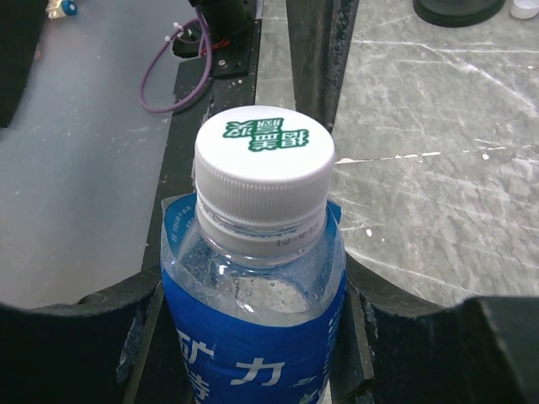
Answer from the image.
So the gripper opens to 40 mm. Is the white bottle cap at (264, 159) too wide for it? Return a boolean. False
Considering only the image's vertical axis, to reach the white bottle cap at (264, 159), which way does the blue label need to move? Up.
